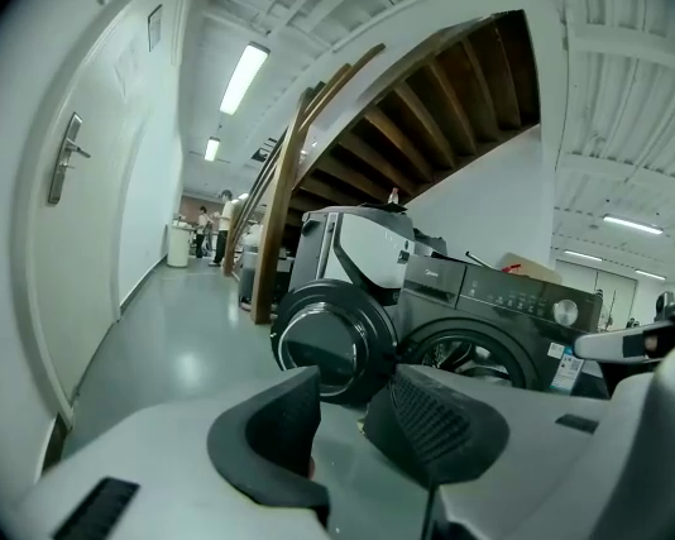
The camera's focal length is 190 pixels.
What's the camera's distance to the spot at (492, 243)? 152 centimetres
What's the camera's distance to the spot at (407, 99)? 107 centimetres
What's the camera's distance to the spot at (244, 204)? 291 centimetres
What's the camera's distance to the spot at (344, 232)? 102 centimetres
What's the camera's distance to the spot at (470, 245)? 167 centimetres
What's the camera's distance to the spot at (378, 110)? 122 centimetres
